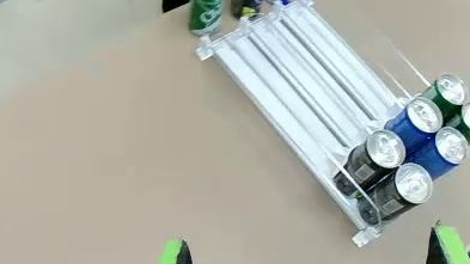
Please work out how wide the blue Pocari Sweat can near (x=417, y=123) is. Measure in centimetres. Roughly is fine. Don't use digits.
six centimetres
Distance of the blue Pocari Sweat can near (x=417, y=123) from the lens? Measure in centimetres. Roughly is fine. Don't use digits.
fifty-three centimetres
